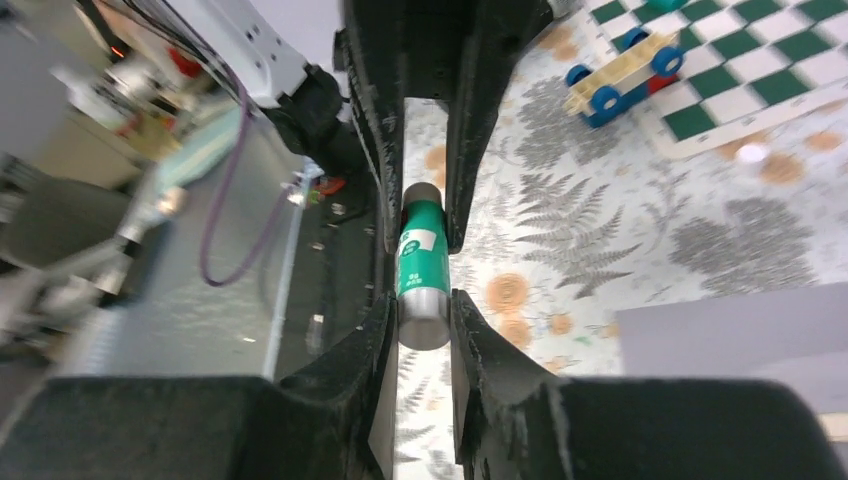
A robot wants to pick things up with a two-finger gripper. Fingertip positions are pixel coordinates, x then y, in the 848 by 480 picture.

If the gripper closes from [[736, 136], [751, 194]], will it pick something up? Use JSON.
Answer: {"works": true}

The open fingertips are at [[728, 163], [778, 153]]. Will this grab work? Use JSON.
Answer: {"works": true}

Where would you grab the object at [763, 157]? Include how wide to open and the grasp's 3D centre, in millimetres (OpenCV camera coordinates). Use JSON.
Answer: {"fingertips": [[725, 142], [790, 181]], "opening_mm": 61, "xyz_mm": [268, -69, 349]}

